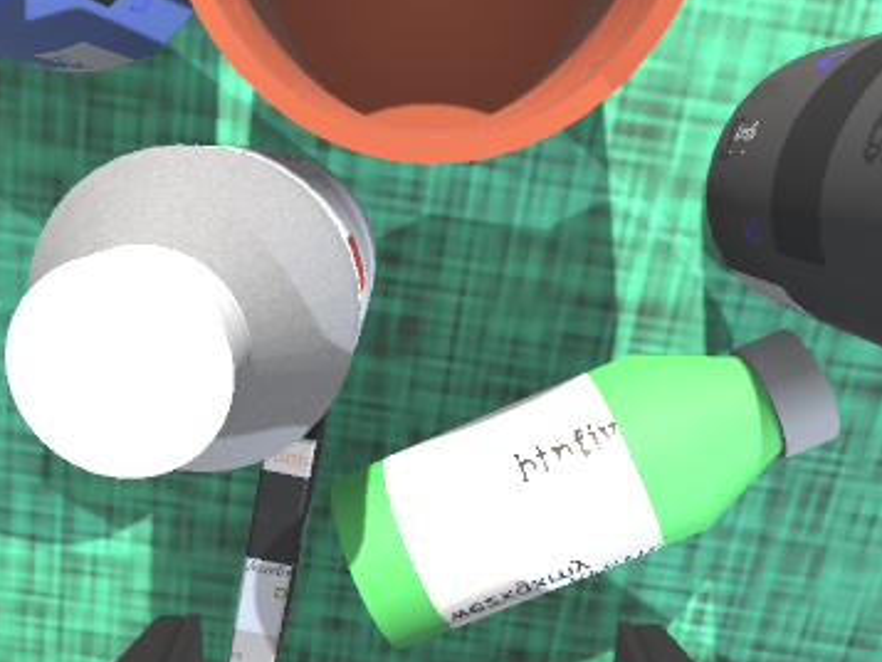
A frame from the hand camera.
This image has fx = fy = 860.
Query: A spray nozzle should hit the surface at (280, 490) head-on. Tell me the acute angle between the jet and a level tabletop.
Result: 90°
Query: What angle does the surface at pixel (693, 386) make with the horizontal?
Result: 56°
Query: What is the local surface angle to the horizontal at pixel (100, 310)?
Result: 0°
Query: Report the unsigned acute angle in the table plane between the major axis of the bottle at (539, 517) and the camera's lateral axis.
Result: 24°
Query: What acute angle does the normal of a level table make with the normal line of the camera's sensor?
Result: 11°
